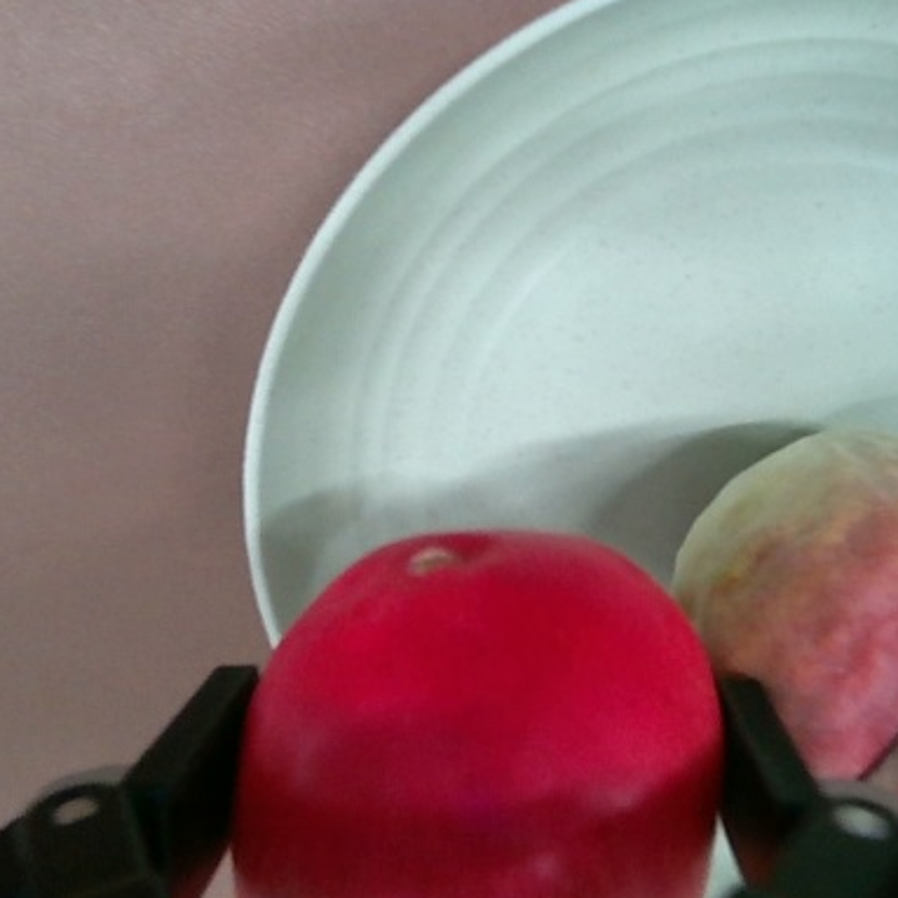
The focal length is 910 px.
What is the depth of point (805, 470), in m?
0.18
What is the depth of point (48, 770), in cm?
23.5
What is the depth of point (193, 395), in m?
0.20
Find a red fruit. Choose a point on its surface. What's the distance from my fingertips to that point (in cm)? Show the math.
Where the fingertips would meet: at (497, 702), depth ~ 16.4 cm
Red fruit: at (486, 730), depth ~ 12.0 cm
Forward = object depth - fingertip depth = 12.0 - 16.4 = -4.4 cm
Right of the fingertips ~ 0.1 cm
Down from the fingertips ~ -1.2 cm
Total distance = sqrt(forward**2 + right**2 + down**2) = sqrt((-4.4)**2 + 0.1**2 + (-1.2)**2) = 4.6 cm
